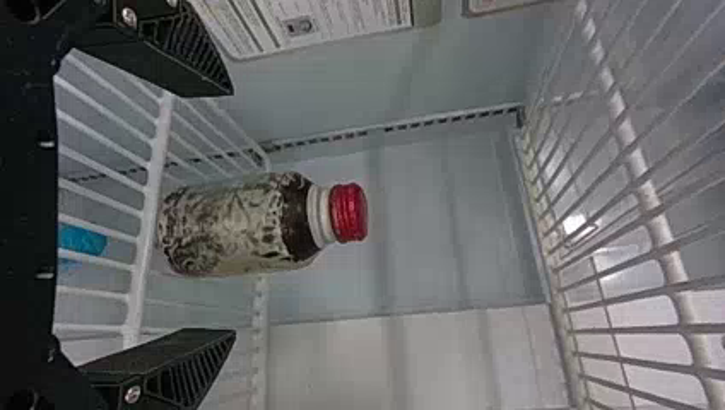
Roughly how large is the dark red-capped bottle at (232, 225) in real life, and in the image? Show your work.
Actual size ~ 13.0 cm
Endpoints: (159, 232), (366, 213)
Size in pixels = sqrt((366 - 159)**2 + (232 - 213)**2) = 208 px
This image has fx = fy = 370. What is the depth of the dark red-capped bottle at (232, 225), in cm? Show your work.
Distance from the camera = focal length * actual size / size in pixels = 370 * 13.0 / 208 = 23.1 cm
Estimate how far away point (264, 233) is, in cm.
21.8
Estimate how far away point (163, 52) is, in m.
0.123
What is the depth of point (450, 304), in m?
0.354
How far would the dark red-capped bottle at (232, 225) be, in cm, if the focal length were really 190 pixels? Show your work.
Distance from the camera = focal length * actual size / size in pixels = 190 * 13.0 / 208 = 11.9 cm
